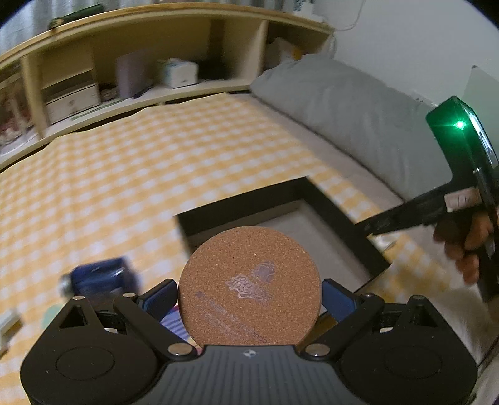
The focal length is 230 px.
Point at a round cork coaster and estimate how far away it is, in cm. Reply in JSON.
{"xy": [250, 284], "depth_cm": 12.5}
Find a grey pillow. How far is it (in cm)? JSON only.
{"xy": [375, 122], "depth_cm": 45.2}
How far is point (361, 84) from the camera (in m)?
0.523
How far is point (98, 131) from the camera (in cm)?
45.0
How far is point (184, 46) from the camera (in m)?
0.651
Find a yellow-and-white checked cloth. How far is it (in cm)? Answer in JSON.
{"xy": [106, 192], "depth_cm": 34.8}
